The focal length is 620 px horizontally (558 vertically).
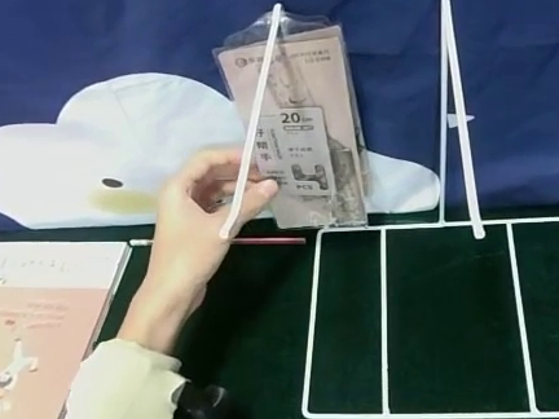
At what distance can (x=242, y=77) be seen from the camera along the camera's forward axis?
44.6cm

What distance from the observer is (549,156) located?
52.4 cm

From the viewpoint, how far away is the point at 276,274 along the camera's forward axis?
63.2 centimetres

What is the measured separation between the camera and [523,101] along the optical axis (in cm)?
47.8

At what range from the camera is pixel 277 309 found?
0.60m

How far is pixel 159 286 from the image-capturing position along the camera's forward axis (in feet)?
1.56

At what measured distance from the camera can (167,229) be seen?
49.6 cm

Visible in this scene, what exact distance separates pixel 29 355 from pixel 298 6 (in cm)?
45.2

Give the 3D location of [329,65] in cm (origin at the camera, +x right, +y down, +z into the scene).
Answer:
(3.6, -11.3, 43.3)

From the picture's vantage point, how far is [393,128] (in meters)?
0.53

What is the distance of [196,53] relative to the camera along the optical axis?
0.47 m

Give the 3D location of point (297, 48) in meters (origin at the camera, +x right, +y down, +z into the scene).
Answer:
(0.013, -0.122, 0.424)

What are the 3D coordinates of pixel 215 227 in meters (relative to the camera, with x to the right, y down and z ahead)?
(-0.049, 0.016, 0.495)
